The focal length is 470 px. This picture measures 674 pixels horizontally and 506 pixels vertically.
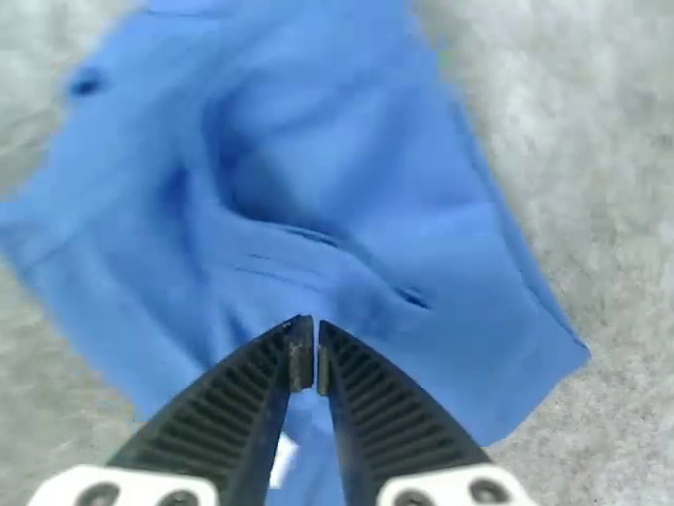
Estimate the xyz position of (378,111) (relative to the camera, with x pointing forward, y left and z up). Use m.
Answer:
(0.139, -0.009, 0.041)

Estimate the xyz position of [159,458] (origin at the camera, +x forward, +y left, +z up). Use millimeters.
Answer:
(80, 31, -34)

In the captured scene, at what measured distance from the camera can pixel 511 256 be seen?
6.15 inches

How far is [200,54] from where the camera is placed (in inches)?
5.30

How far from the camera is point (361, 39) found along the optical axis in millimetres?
134

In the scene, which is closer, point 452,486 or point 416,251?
point 452,486

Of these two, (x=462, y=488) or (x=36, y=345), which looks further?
(x=36, y=345)

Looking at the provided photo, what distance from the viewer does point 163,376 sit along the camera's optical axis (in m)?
0.17

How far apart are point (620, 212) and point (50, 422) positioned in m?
0.22

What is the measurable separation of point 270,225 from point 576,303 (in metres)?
0.11

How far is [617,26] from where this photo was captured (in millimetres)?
138

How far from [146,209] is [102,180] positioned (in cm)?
1.4

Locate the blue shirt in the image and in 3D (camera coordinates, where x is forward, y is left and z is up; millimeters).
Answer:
(316, 180), at (144, 9, 22)

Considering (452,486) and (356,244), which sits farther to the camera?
(356,244)

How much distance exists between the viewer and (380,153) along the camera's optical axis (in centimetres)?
14.3

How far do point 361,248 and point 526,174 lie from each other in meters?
0.06

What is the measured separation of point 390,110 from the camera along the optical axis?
0.14 m

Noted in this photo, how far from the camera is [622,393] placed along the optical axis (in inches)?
7.34
